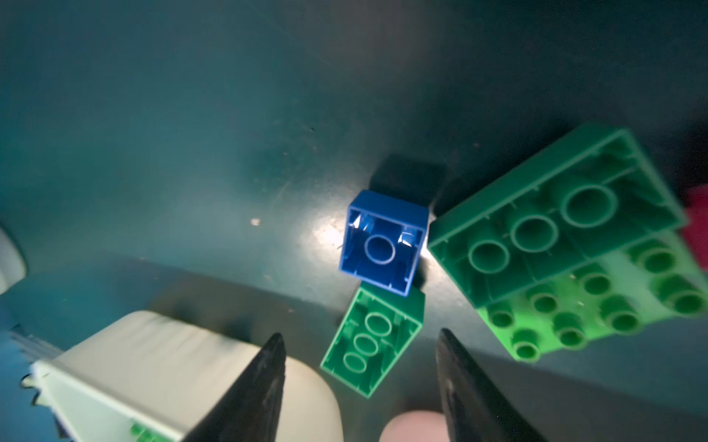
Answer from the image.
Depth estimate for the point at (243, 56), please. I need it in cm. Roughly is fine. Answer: 11 cm.
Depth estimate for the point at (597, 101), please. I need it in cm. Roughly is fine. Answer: 8 cm.
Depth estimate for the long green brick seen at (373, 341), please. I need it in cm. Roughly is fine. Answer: 12 cm.
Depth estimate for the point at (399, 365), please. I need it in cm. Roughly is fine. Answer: 15 cm.
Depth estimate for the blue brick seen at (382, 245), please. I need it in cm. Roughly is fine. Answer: 11 cm.
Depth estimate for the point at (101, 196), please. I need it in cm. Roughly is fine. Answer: 19 cm.
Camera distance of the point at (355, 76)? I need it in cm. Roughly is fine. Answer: 10 cm.
